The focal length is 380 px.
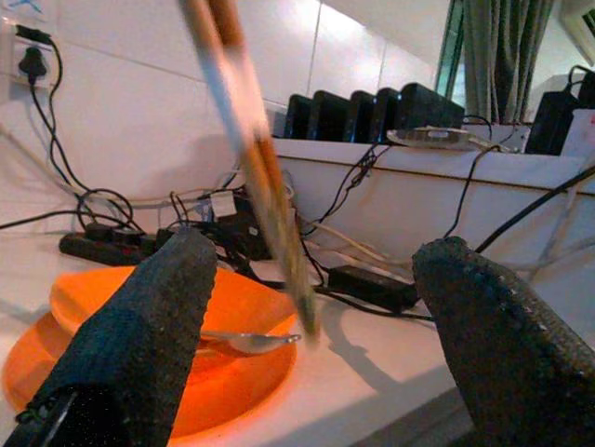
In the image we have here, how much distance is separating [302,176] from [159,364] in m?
0.696

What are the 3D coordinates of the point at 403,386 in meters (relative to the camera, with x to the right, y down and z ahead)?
(0.098, 0.153, 0.341)

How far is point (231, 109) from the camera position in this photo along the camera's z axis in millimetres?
107

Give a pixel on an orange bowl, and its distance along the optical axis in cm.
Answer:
[82, 294], 30.9 cm

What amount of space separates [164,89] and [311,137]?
0.997 feet

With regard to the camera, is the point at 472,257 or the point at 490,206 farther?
the point at 490,206

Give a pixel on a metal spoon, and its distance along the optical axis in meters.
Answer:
(243, 341), 0.226 meters

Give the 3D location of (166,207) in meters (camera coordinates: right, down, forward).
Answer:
(-0.269, -0.026, 0.771)

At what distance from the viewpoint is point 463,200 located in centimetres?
47.6

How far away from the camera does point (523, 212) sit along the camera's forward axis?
380 millimetres

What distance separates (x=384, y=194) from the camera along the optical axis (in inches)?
23.01

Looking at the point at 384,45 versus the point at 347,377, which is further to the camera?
the point at 384,45

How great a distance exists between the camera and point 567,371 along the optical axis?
5.7 centimetres

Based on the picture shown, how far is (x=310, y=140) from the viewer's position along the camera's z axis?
2.543 ft

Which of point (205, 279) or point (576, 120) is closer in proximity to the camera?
point (205, 279)

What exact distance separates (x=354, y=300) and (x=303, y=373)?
0.707ft

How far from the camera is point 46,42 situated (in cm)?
54.3

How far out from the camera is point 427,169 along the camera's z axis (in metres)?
0.520

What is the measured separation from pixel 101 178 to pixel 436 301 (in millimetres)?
718
